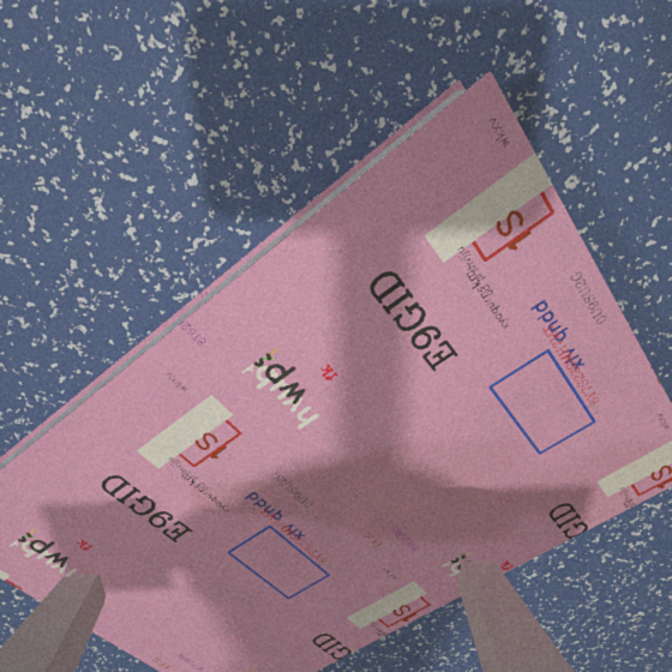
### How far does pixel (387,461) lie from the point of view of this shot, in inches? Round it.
5 in

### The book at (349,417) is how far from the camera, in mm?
121 mm

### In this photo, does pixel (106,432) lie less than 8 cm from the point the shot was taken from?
no

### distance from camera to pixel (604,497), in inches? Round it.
5 in

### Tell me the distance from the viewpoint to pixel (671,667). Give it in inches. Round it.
8 in

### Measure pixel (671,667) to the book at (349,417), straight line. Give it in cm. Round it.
22 cm

